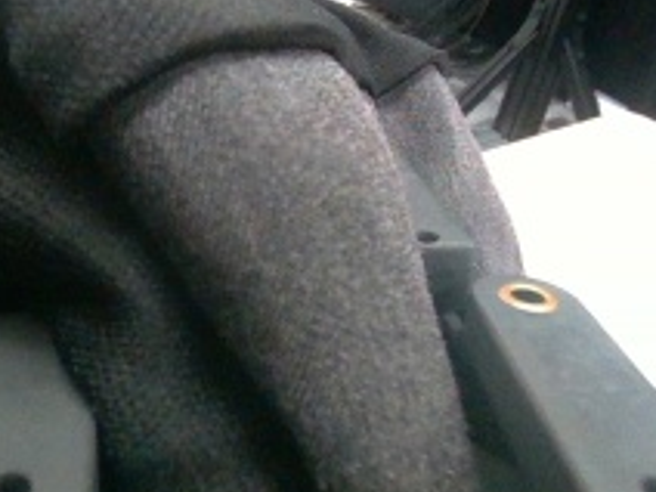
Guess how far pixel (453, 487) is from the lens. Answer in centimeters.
Its depth is about 6.7cm.

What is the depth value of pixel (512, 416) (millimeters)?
Close to 71mm.

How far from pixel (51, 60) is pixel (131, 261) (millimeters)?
It comes to 22mm.

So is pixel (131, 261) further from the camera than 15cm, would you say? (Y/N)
N

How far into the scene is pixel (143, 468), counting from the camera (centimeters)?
6.4cm, roughly.

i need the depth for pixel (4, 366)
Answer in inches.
It's 2.6in away.

